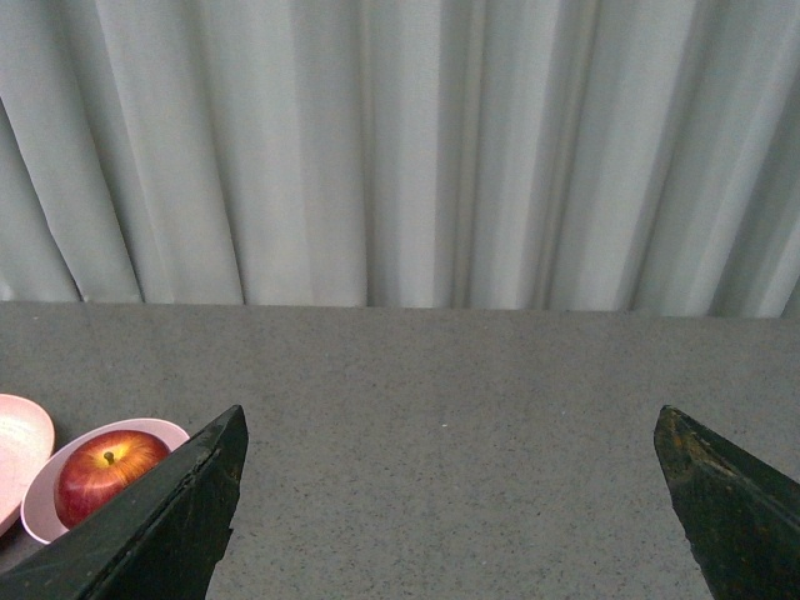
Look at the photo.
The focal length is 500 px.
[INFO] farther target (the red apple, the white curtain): the white curtain
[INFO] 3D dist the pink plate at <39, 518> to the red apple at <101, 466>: 8.2 centimeters
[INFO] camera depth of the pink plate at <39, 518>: 37.8 centimeters
